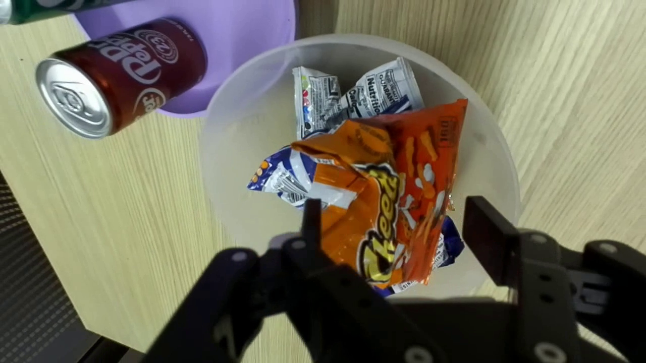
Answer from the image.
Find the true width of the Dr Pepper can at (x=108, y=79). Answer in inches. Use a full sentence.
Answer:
To grasp the Dr Pepper can at (x=108, y=79), the gripper must open about 2.2 in.
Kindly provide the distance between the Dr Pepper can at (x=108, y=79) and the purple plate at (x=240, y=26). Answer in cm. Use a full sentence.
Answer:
Taking depth into account, the Dr Pepper can at (x=108, y=79) and the purple plate at (x=240, y=26) are 10.4 cm apart.
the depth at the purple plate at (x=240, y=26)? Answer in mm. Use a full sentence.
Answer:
Along the camera's viewing axis, the purple plate at (x=240, y=26) is 280 mm out.
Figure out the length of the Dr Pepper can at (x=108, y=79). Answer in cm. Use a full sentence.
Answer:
A ruler laid along the Dr Pepper can at (x=108, y=79) would read about 11.3 cm.
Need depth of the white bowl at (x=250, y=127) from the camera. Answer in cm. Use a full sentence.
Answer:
Along the camera's viewing axis, the white bowl at (x=250, y=127) is 27.6 cm out.
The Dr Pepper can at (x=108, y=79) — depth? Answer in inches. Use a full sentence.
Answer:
The z-distance from the camera to the Dr Pepper can at (x=108, y=79) is 8.8 in.
